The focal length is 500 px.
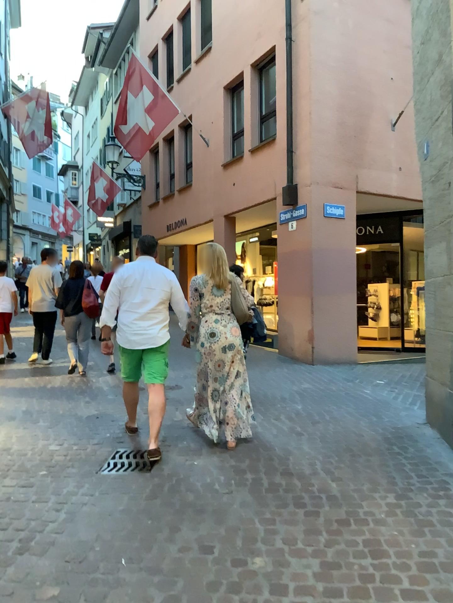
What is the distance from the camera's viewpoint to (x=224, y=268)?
166 inches

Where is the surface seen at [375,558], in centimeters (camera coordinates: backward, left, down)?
(-239, -71, 125)

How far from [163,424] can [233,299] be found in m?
1.43

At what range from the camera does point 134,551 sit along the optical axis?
8.26 feet

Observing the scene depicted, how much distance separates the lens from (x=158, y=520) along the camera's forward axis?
9.27 feet

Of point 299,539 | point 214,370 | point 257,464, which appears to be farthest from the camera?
point 214,370

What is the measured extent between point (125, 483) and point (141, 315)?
125 cm

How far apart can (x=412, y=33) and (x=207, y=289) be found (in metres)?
2.80

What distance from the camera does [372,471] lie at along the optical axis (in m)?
3.46

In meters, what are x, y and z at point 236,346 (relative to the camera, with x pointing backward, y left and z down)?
(-4.12, -0.08, 0.42)

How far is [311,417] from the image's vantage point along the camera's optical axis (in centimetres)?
477

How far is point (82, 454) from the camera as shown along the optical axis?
154 inches

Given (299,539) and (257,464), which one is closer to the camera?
(299,539)

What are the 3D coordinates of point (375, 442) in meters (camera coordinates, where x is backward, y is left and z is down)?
(-4.04, -1.20, 1.19)

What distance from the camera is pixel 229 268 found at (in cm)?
424

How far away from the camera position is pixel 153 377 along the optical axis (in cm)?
399

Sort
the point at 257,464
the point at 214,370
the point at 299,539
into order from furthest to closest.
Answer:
1. the point at 214,370
2. the point at 257,464
3. the point at 299,539

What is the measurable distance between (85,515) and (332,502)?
1.46m

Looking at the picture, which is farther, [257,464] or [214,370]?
[214,370]

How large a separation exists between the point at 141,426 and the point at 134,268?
1267 mm

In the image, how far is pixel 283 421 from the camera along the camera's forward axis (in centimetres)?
465

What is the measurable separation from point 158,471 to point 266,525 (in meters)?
1.08
